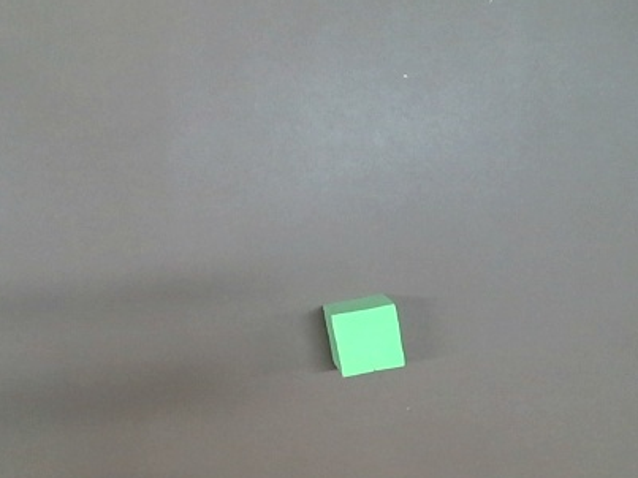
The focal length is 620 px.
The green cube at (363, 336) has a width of 6.7 centimetres.
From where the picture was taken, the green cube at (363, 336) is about 55.6 centimetres away.
